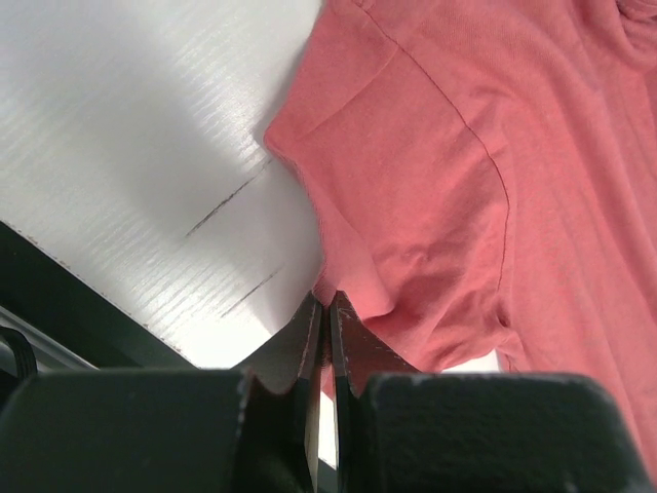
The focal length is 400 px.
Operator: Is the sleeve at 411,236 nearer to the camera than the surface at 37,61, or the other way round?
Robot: the surface at 37,61
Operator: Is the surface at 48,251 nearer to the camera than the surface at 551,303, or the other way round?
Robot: the surface at 48,251
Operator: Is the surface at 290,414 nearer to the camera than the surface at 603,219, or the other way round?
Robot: the surface at 290,414
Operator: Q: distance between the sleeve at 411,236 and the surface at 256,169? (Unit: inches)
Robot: about 3.3 inches
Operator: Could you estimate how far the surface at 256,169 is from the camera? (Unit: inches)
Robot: about 6.9 inches
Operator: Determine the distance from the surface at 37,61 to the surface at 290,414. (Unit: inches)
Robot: about 6.1 inches
